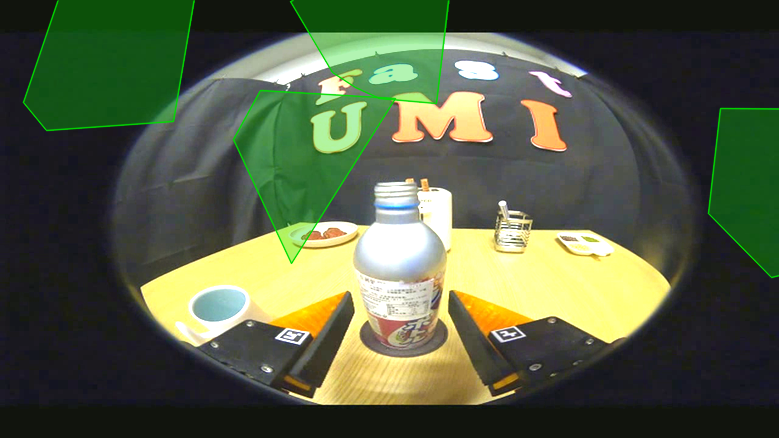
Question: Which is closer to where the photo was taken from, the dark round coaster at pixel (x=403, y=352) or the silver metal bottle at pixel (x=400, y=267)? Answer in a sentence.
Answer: The nearer one is the silver metal bottle.

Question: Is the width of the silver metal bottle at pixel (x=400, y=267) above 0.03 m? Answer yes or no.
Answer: Yes.

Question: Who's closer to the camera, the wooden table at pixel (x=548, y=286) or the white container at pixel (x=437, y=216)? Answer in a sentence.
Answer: The wooden table is in front.

